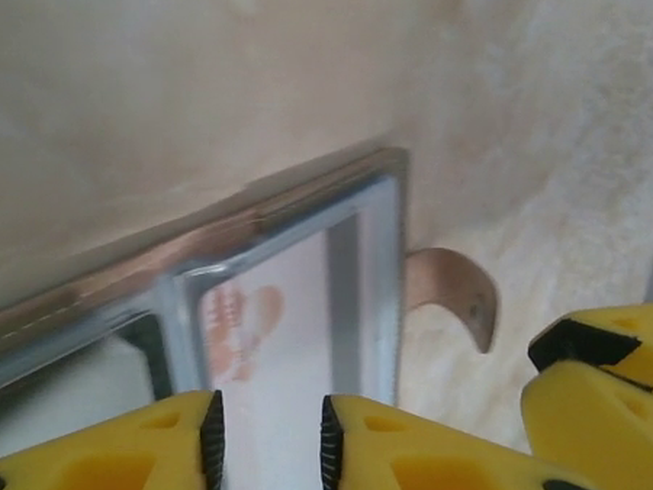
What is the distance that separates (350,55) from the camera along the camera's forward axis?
0.140 meters

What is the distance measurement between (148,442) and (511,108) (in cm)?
18.8

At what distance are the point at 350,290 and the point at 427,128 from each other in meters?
0.058

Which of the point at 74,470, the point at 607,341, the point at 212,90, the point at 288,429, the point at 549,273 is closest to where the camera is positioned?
the point at 74,470

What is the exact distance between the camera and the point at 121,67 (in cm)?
9.5

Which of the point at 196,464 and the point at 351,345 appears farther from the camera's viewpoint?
the point at 351,345

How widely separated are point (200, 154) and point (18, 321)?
0.046 meters

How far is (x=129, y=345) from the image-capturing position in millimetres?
104

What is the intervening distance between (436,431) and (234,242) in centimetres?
6.0

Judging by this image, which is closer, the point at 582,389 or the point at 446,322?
the point at 582,389

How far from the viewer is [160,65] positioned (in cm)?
10.0

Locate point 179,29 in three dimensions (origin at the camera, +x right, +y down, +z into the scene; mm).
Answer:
(-27, -40, 101)

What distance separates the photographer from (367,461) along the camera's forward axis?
0.070 m

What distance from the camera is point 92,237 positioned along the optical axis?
10.0cm

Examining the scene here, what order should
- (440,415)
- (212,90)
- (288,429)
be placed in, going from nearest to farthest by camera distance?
(212,90) → (288,429) → (440,415)

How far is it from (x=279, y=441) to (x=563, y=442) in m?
0.069

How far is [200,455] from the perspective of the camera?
7.4 centimetres

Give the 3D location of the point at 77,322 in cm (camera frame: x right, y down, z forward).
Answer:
(-4.3, 1.3, 9.6)

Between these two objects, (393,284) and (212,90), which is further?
(393,284)

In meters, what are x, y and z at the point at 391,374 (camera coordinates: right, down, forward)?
(0.021, 0.042, 0.191)

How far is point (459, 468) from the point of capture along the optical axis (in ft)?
0.240

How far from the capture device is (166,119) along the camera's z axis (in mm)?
105

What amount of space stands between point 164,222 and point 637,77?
0.310 meters
